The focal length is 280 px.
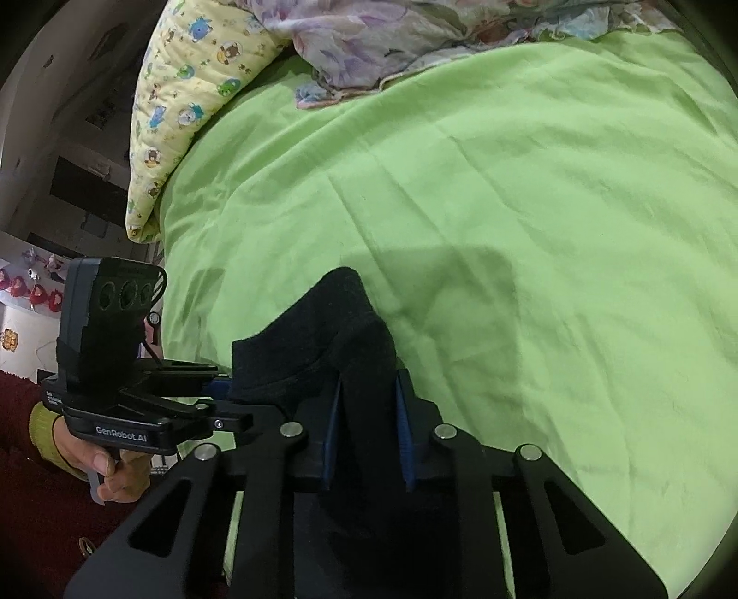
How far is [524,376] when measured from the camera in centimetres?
10.9

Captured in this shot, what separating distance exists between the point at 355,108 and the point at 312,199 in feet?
0.25

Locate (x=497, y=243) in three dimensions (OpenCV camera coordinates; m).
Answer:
(0.061, -0.030, 0.121)

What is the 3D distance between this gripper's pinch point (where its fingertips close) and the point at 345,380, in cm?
1.9

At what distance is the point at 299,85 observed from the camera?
21.1cm

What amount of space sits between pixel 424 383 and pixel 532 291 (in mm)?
67

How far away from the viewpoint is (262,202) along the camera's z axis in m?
0.21

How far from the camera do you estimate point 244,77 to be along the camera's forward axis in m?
0.21

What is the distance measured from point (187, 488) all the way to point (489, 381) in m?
0.12

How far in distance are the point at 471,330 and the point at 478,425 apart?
0.04 meters

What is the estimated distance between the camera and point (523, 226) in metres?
0.12

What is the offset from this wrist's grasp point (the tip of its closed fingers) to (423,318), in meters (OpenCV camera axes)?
(0.026, -0.031, 0.007)

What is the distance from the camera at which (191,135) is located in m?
0.24

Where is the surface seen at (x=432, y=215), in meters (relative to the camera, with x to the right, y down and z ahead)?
(0.033, -0.047, 0.138)

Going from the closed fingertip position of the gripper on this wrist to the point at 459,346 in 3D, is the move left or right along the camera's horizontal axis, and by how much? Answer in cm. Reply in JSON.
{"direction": "right", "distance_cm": 4.1}

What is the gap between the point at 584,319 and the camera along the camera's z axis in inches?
3.84

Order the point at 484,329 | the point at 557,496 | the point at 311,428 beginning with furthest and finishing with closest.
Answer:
the point at 484,329 → the point at 311,428 → the point at 557,496

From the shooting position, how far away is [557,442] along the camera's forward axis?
9.6 cm

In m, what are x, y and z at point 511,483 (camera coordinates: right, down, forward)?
(0.041, 0.050, 0.061)

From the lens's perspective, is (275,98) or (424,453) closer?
(424,453)

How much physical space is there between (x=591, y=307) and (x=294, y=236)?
18.1 centimetres

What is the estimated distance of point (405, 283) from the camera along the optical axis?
0.14 meters

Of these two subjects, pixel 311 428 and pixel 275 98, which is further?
pixel 275 98

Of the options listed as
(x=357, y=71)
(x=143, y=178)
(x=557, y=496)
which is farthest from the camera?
(x=143, y=178)

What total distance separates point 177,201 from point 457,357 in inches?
13.85

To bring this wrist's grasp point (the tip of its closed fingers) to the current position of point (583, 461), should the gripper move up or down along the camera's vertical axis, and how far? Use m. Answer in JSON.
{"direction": "down", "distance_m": 0.034}

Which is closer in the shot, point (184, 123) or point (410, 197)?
point (410, 197)
